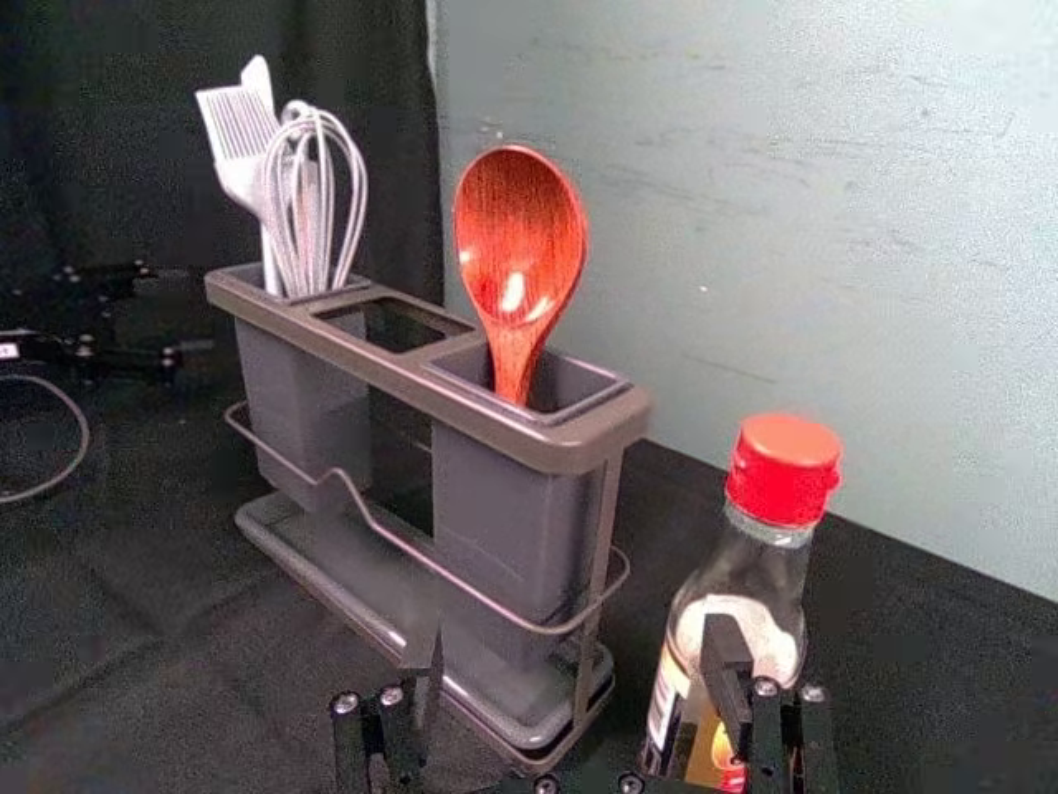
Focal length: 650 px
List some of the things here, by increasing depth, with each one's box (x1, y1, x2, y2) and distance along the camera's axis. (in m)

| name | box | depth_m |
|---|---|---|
| glass bottle with red cap | [640, 414, 841, 792] | 0.184 |
| gray utensil holder | [430, 342, 628, 665] | 0.235 |
| red wooden spoon | [453, 146, 587, 405] | 0.257 |
| white whisk | [260, 101, 367, 298] | 0.272 |
| white spatula | [240, 55, 283, 296] | 0.316 |
| gray utensil holder | [228, 265, 372, 513] | 0.328 |

